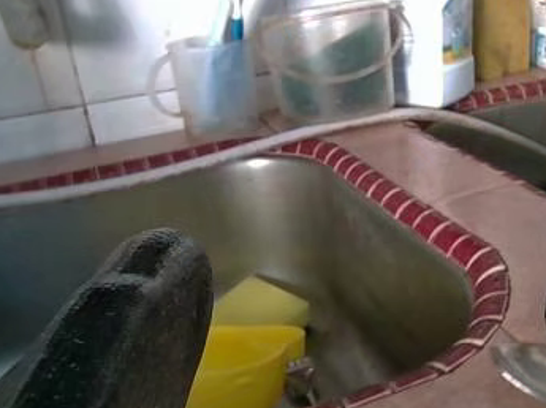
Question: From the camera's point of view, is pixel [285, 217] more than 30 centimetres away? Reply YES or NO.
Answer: YES.

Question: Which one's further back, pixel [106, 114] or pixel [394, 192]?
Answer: Pixel [106, 114].

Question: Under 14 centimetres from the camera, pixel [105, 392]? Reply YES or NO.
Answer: YES.

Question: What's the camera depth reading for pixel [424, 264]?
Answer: 35.9 centimetres.

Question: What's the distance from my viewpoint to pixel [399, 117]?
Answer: 53.1 centimetres.

